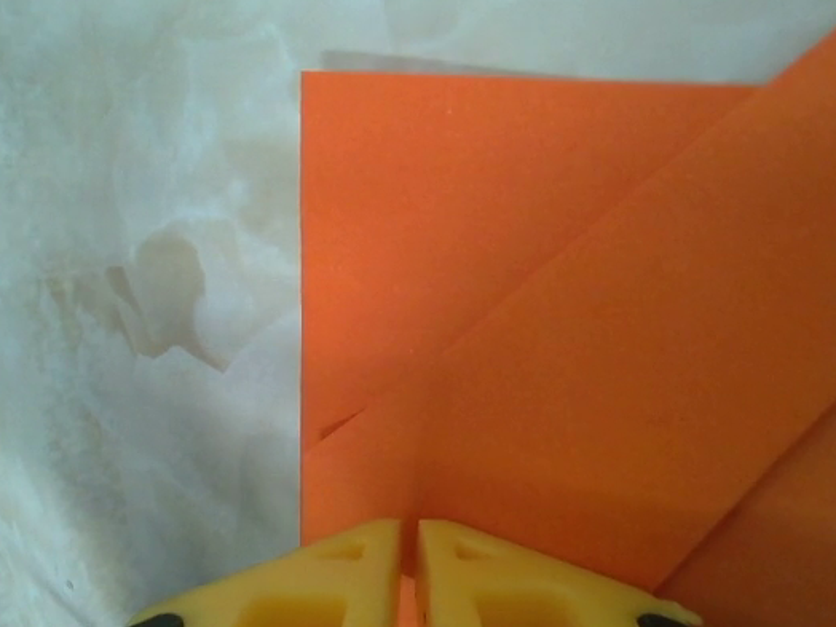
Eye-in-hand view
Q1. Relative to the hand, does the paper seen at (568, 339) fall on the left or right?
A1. The answer is right.

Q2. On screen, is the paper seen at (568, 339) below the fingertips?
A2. No.

